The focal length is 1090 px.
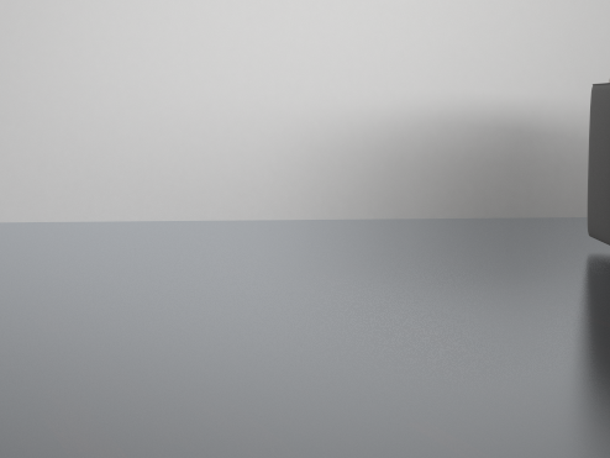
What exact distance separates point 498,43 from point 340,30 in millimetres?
890

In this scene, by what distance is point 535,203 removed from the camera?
567cm

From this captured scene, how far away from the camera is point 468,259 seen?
157 inches

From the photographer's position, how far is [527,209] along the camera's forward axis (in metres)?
5.66

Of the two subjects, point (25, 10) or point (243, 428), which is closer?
point (243, 428)

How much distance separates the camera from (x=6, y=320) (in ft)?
8.53

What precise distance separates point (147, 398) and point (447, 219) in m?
3.61

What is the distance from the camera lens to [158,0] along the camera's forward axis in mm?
4733

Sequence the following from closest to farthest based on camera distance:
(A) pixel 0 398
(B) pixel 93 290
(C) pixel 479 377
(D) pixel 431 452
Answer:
(D) pixel 431 452
(A) pixel 0 398
(C) pixel 479 377
(B) pixel 93 290

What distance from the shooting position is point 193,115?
15.9ft

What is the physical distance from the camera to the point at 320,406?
198cm

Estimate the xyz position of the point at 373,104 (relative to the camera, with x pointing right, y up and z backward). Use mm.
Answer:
(330, 601, -5228)

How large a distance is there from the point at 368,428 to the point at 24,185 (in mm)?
3061

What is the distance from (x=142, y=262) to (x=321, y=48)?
6.12ft

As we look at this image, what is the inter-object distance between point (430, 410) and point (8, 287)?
149cm

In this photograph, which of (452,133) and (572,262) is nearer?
(572,262)

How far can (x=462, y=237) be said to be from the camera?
467 centimetres

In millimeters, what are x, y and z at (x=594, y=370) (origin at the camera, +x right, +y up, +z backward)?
(600, -290, -2350)

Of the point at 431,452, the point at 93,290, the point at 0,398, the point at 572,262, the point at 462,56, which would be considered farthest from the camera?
the point at 462,56

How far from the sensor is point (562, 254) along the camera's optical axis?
13.9 feet

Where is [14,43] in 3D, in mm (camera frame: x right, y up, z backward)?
(-1231, 779, -4497)

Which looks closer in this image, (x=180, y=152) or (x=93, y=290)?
(x=93, y=290)

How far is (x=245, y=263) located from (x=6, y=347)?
142cm
